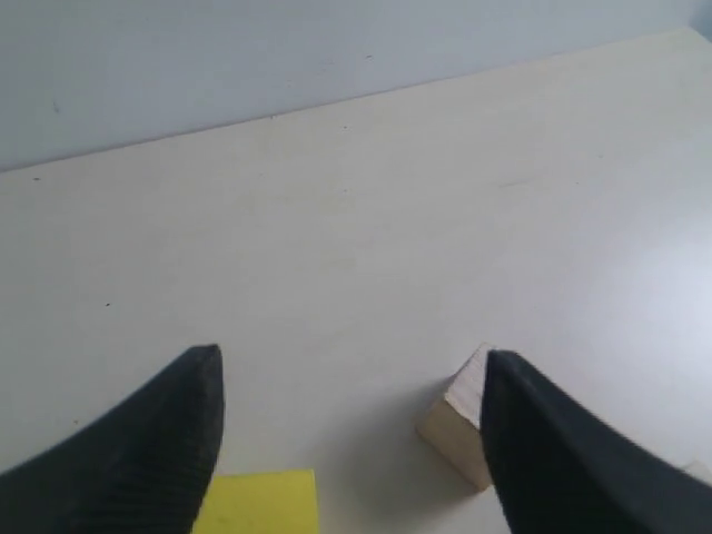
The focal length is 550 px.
Depth to pixel x=554, y=41, please. Its depth is about 0.601 m.
Depth reading at pixel x=179, y=290? Estimated at 0.349 m.
Looking at this photo, what's the depth of pixel x=72, y=17? Roughly 0.315 m from the viewpoint.
